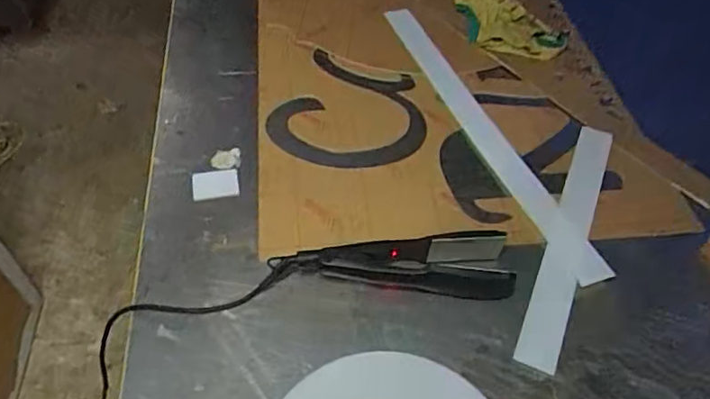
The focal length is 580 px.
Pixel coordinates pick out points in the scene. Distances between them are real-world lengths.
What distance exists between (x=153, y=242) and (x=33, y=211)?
1199 mm

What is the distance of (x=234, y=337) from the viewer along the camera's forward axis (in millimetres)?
704

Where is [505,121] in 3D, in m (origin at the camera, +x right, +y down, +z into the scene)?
(0.287, -0.150, 1.106)

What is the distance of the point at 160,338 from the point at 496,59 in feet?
2.582

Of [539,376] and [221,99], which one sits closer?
[539,376]

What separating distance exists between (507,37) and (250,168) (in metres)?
0.607

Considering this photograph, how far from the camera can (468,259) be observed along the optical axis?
2.489 ft

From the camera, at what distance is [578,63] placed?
110.9 centimetres

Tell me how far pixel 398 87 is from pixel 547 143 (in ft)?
0.955

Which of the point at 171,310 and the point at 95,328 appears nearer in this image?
the point at 171,310

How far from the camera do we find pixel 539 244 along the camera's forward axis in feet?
2.685

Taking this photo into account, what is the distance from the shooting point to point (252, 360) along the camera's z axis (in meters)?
0.687

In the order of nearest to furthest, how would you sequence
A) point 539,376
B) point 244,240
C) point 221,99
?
1. point 539,376
2. point 244,240
3. point 221,99

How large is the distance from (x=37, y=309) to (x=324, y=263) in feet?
3.694

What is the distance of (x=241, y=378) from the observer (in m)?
0.670

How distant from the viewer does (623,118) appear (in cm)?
105.0

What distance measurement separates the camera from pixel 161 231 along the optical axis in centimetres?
82.0

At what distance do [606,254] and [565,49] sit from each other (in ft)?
1.616

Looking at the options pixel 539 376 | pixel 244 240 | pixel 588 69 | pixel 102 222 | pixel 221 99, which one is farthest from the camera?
pixel 102 222

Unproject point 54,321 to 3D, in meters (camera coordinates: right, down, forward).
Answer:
(-0.802, 0.325, 1.557)

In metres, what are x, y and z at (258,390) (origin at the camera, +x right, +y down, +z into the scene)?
(-0.110, 0.218, 0.662)

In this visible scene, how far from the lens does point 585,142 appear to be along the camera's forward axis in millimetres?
975

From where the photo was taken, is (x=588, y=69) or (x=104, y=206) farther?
(x=104, y=206)
